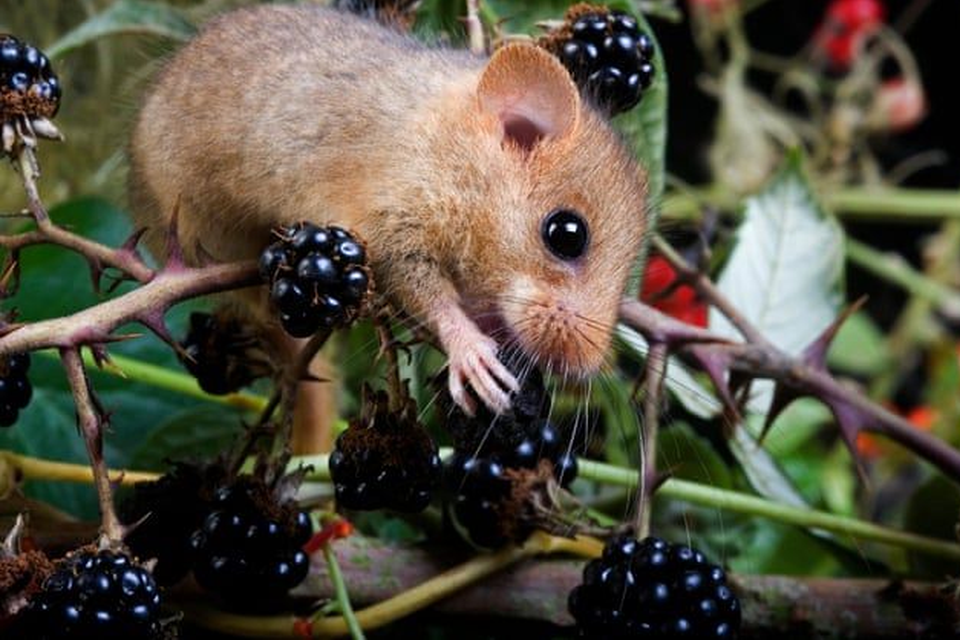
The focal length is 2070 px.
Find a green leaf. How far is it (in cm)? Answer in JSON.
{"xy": [784, 265], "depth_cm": 36.8}
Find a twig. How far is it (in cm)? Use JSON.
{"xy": [92, 444], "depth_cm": 24.8}
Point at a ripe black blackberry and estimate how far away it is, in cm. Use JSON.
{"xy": [250, 545], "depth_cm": 27.1}
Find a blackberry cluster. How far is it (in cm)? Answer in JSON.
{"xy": [506, 466], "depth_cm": 28.8}
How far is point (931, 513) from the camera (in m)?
0.340
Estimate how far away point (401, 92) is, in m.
0.311
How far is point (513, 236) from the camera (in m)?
0.299
